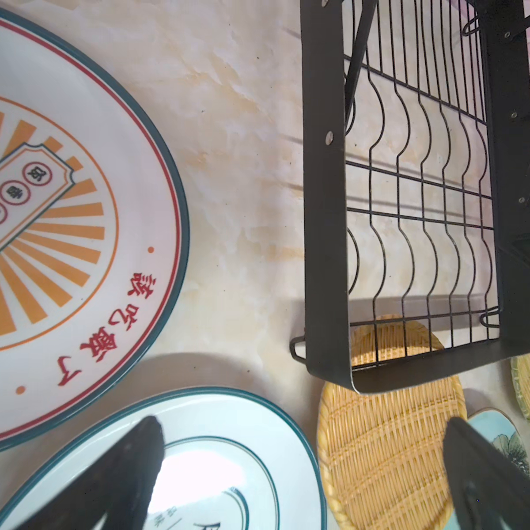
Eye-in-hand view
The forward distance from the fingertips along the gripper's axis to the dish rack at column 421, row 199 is 25.9 cm.
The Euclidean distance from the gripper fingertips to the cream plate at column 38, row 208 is 17.8 cm.
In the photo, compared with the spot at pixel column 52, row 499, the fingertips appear higher.
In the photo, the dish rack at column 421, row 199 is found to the right of the gripper.
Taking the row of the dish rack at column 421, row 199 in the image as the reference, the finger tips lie below it.
